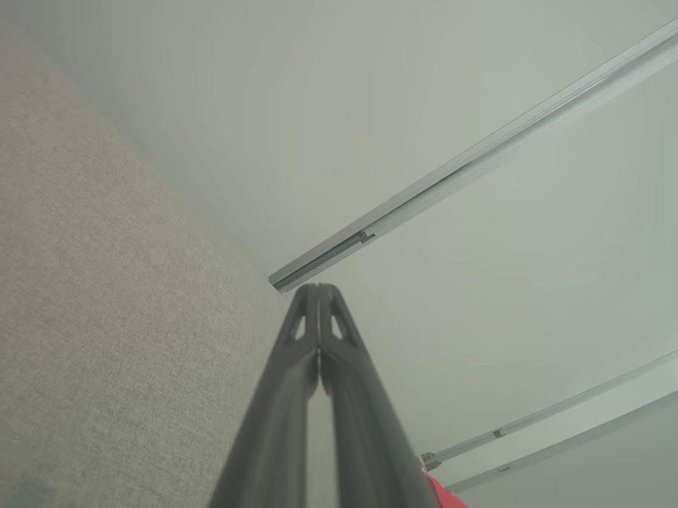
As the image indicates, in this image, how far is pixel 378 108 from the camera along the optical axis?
658mm

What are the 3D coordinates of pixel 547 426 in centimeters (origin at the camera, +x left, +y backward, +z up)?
(-75.6, -122.5, -62.4)

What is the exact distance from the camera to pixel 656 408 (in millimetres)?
1073

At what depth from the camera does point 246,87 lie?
23.67 inches

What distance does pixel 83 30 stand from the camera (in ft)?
1.693

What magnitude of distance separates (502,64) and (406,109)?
19.1 centimetres

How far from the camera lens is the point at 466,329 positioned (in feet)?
3.235

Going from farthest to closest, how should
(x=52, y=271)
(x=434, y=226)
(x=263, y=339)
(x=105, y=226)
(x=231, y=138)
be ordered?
(x=434, y=226) > (x=231, y=138) > (x=263, y=339) > (x=105, y=226) > (x=52, y=271)

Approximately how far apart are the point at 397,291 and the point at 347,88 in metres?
0.496

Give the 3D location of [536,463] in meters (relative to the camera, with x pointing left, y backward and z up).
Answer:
(-0.650, -1.102, -0.690)

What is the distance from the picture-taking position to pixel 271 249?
0.777 m

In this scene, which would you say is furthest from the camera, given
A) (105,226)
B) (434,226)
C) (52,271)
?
(434,226)

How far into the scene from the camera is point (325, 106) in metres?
0.641

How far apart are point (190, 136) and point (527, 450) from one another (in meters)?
1.429

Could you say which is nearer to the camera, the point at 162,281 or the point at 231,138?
the point at 162,281

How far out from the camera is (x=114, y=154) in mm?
320

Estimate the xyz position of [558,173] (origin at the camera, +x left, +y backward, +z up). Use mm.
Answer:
(-492, -786, 181)

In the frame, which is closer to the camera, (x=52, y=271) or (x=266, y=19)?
(x=52, y=271)

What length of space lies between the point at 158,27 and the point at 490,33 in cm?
56.2

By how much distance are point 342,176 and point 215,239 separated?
0.371m

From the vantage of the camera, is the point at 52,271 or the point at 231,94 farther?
the point at 231,94

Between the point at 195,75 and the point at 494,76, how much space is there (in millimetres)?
540

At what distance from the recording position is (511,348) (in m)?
1.047
